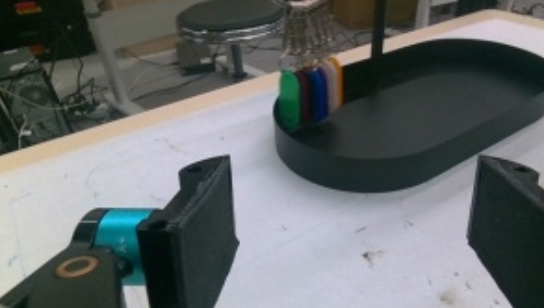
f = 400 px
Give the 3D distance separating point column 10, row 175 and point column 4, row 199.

approximately 34 mm

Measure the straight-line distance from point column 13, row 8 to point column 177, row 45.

approximately 875 mm

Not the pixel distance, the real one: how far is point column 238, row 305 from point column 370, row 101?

approximately 254 mm

